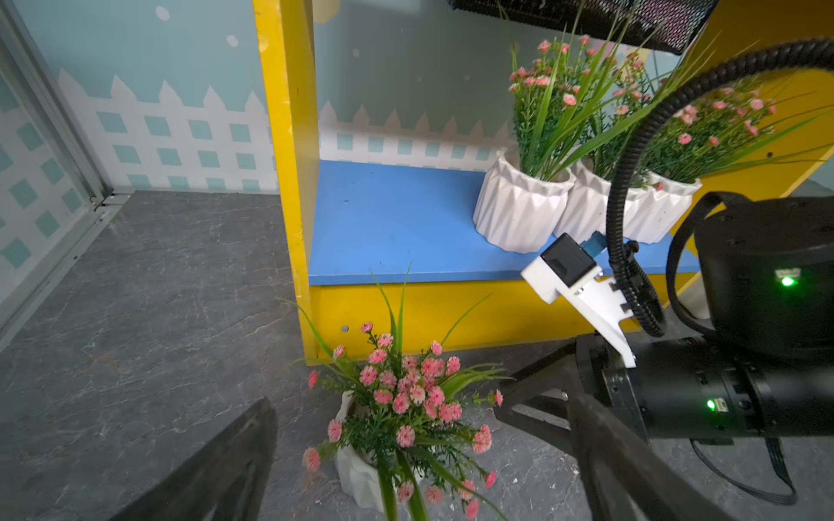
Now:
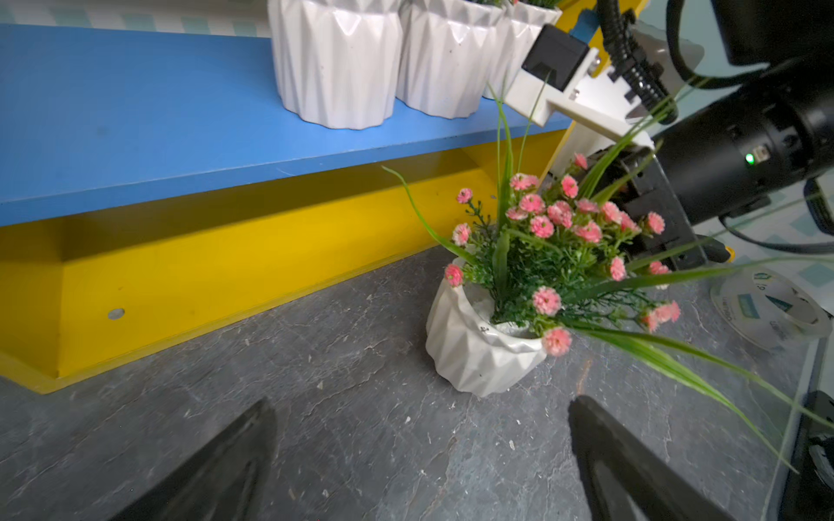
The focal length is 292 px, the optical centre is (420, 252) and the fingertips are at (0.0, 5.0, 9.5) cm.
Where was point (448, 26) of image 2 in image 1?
[602, 199]
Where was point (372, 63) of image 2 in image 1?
[545, 220]
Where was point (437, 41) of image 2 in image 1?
[590, 206]
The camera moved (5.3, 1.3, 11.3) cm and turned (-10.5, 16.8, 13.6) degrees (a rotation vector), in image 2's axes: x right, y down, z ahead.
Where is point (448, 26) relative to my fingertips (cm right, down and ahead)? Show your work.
Match in image 1: (602, 199)
Lens distortion: small, but non-square pixels can throw off triangulation
Depth by eye ≈ 21.8 cm
Right of the camera ≈ 2.1 cm
Down from the camera ≈ -15.9 cm
Offset = (right, down, depth) − fingertips = (2.1, -15.9, 21.8) − (0.0, 5.0, 9.5) = (2.1, -20.9, 12.3) cm
If I closed now, would that point be between the fingertips? no
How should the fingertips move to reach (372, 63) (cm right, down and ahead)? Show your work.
Match in image 1: (545, 220)
Lens distortion: small, but non-square pixels can throw off triangulation
Depth by eye ≈ 19.2 cm
Right of the camera ≈ -3.2 cm
Down from the camera ≈ -11.7 cm
Offset = (right, down, depth) − fingertips = (-3.2, -11.7, 19.2) − (0.0, 5.0, 9.5) = (-3.2, -16.7, 9.7) cm
If I closed now, would that point be between the fingertips? no
